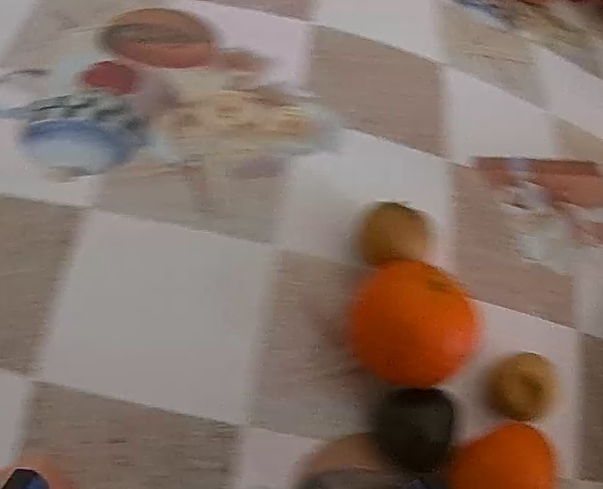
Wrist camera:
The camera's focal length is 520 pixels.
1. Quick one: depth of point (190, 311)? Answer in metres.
Approximately 0.160 meters
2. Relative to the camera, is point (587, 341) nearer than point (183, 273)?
No
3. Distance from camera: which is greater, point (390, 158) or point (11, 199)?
Point (390, 158)
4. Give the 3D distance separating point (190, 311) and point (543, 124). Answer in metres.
Approximately 0.205 meters
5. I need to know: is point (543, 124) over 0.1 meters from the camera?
Yes
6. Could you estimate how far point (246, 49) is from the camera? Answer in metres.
Approximately 0.218 meters
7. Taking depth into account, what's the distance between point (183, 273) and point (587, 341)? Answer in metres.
Approximately 0.168 meters
